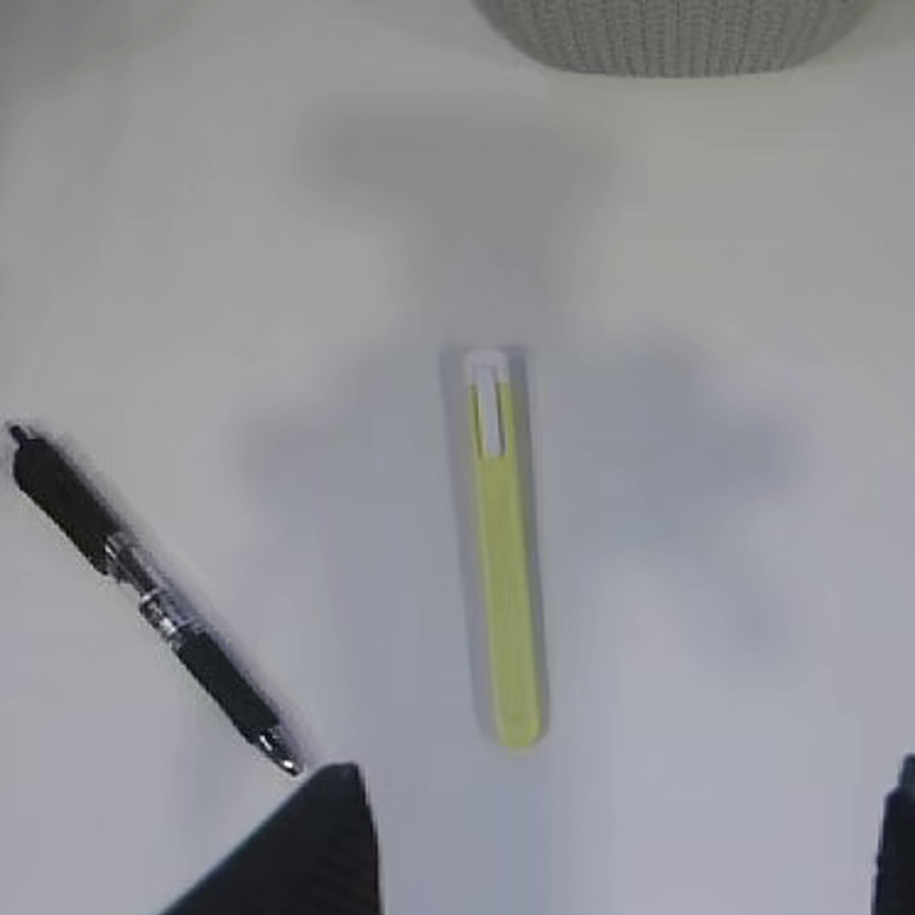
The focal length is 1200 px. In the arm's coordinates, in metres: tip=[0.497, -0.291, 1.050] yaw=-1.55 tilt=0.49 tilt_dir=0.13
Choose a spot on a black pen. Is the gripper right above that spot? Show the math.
Black pen: at (45, 472)
Spot straight below the gripper: (647, 667)
Error right in the image ≈ -0.193 m
Error up in the image ≈ 0.064 m
Image right, in the arm's axes = (cos(yaw), sin(yaw)) = (cos(-1.55), sin(-1.55)) = (0.021, -1.000)
Image up, in the arm's axes = (-sin(yaw), cos(yaw)) = (1.000, 0.021)
Move = error right × image right + error up × image up = -0.193 × (0.021, -1.000) + 0.064 × (1.000, 0.021) = (0.060, 0.194) m
Goal = tip + move = (0.497, -0.291) + (0.060, 0.194) = (0.557, -0.097) m
Length of the move = √(0.060² + 0.194²) = 0.203 m
Lined up (within 0.02 m)? 0.203 ≥ 0.02, so no
